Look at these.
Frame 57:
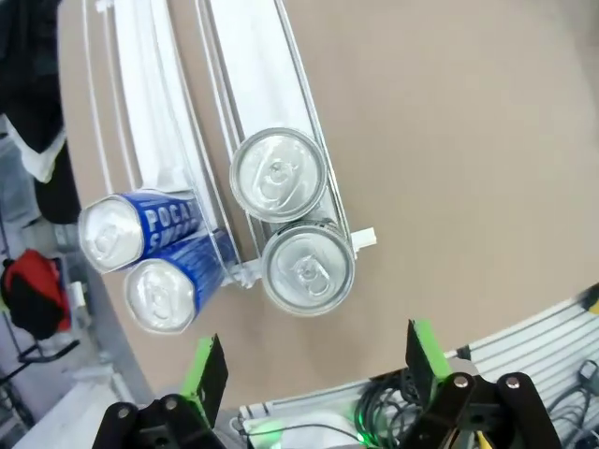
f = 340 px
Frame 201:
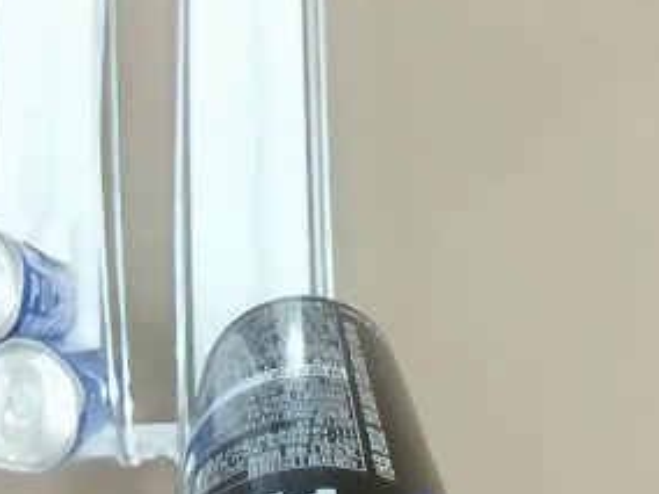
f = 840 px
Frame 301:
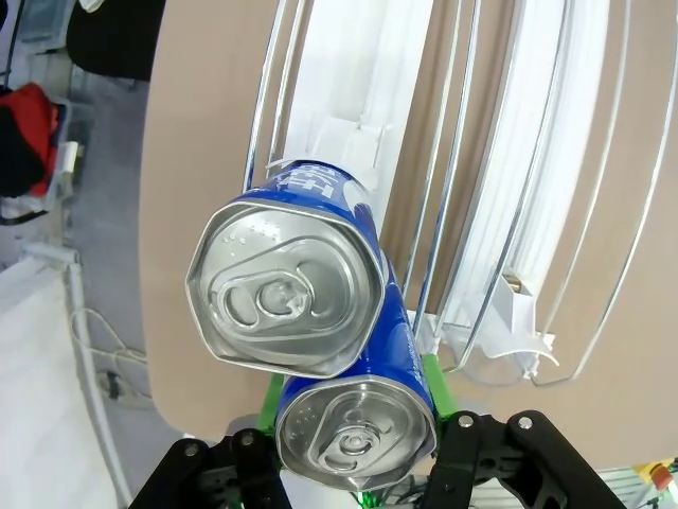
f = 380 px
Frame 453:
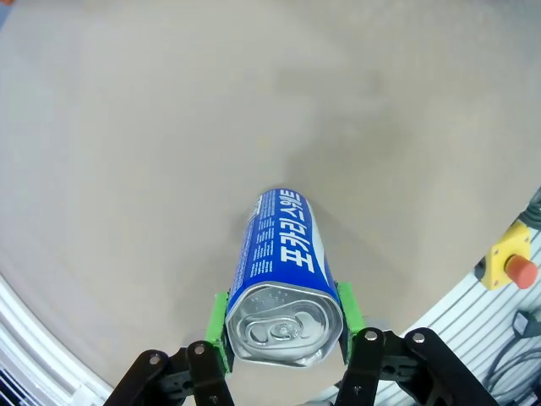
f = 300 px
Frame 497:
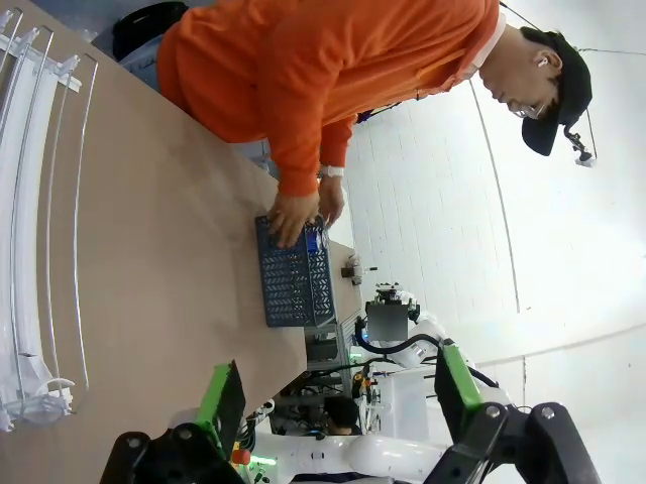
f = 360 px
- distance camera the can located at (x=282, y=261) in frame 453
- 12.5 cm
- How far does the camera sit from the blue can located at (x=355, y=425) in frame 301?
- 10.8 cm
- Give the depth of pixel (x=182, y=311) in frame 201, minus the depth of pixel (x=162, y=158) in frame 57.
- 13.1 cm
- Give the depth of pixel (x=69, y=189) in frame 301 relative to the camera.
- 107.1 cm
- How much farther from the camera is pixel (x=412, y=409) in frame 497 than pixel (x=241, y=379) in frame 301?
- 236.1 cm
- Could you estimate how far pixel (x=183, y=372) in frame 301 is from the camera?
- 28.3 cm
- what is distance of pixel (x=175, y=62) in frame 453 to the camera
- 22.5 cm
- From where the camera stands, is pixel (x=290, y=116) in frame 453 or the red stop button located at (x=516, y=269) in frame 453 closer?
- pixel (x=290, y=116) in frame 453
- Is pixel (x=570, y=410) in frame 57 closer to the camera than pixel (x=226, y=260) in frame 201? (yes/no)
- no
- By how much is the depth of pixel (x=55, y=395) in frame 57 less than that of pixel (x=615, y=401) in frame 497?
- 157.7 cm
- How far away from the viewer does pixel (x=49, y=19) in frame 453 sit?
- 21.3 cm
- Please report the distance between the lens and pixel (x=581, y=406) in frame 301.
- 29.0 cm
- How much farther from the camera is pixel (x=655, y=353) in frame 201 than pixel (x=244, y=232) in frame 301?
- 40.2 cm
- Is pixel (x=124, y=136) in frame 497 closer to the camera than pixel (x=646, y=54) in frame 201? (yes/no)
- yes
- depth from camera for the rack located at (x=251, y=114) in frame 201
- 47.2 cm
